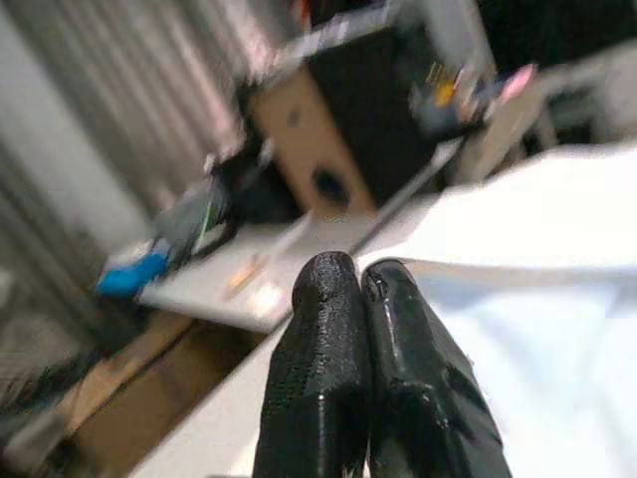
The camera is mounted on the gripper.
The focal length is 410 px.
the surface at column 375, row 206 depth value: 880 mm
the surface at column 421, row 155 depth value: 927 mm
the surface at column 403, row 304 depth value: 72 mm
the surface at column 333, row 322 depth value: 67 mm
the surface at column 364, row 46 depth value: 859 mm
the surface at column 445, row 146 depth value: 1036 mm
